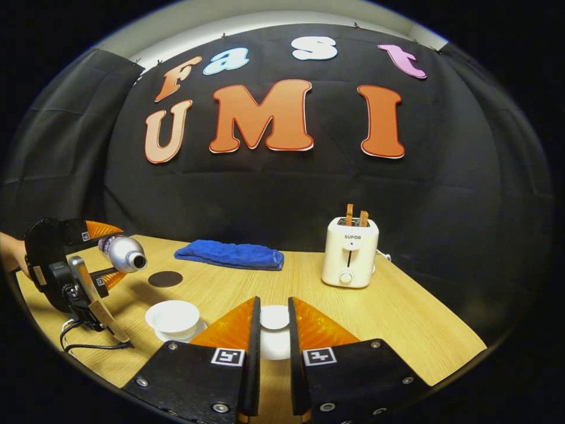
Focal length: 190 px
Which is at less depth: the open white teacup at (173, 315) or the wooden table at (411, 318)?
The open white teacup.
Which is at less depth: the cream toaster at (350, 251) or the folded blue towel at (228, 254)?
The cream toaster.
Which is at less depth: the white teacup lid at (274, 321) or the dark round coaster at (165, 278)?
The white teacup lid.
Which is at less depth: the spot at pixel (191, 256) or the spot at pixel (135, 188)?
The spot at pixel (191, 256).
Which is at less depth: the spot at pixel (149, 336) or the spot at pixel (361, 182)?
The spot at pixel (149, 336).
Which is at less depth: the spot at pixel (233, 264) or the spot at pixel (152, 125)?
The spot at pixel (233, 264).
